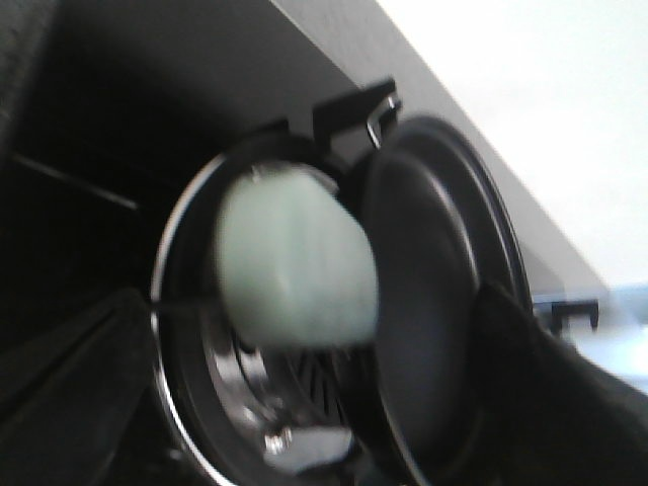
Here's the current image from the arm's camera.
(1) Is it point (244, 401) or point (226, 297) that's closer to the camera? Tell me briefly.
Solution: Point (226, 297) is closest.
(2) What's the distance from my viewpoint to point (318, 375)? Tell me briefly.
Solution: It's 0.205 m away.
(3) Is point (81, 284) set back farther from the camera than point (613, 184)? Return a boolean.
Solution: false
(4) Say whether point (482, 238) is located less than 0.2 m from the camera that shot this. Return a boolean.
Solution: false
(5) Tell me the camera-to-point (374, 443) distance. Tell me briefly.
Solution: Around 0.153 m.
